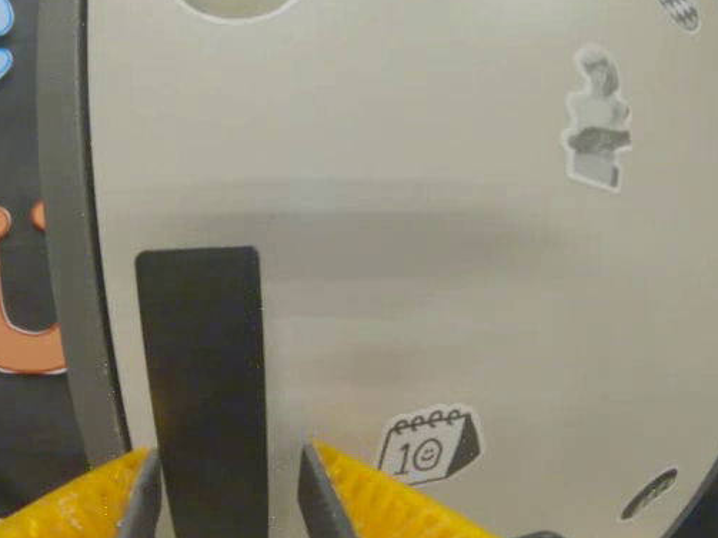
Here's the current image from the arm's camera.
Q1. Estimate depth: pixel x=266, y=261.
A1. 0.134 meters

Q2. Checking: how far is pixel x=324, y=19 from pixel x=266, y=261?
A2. 0.093 meters

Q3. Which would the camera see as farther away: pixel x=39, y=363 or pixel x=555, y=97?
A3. pixel x=39, y=363

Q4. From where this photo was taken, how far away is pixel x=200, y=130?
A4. 0.126 meters

